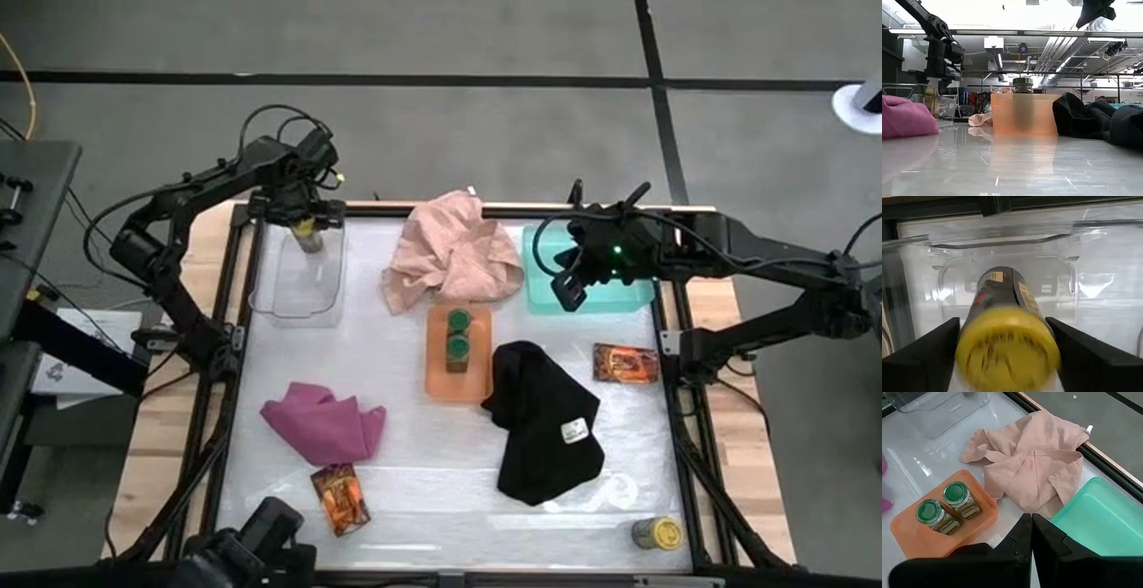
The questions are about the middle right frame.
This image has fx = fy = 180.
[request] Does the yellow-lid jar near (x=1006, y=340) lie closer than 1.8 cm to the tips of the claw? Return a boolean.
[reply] False
